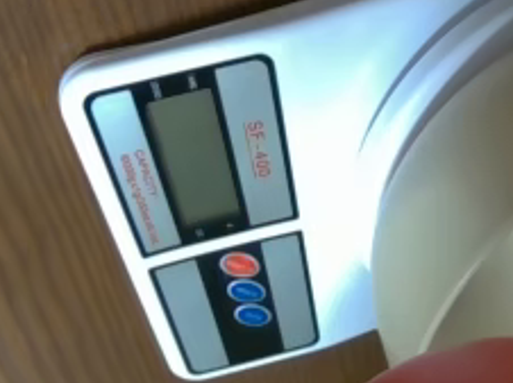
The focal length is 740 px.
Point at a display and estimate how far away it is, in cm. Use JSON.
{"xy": [182, 116], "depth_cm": 21.8}
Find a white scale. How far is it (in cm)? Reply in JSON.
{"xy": [244, 121], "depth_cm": 22.4}
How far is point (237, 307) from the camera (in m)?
0.282
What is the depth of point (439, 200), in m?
0.194
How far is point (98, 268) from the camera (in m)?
0.268
